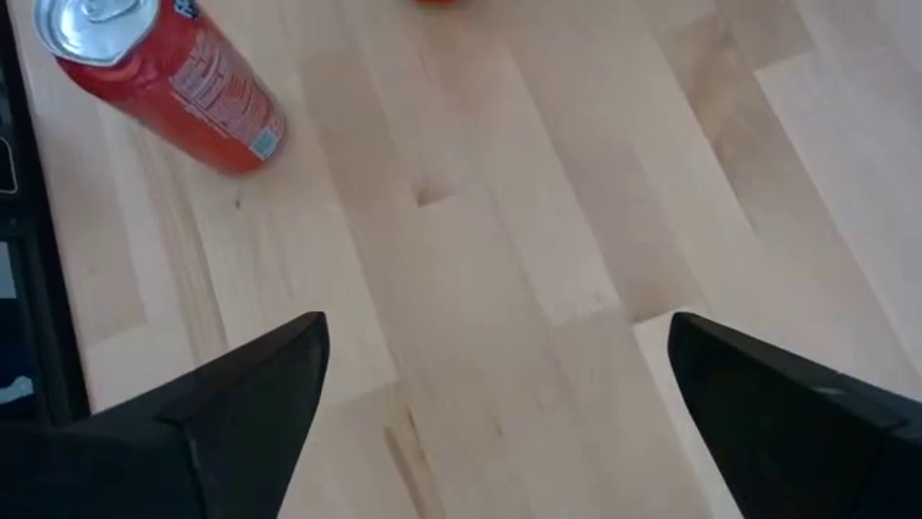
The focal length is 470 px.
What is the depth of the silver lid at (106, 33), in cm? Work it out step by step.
True span ≈ 4.6 cm
Edges: (38, 33), (147, 33)
Span in pixels = 147 − 38 = 109 px
Distance from the camera = focal length × true span / span in pixels = 470 × 4.6 / 109 = 19.8 cm
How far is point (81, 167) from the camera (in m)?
0.32
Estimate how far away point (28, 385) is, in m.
0.29
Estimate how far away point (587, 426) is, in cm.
27.2
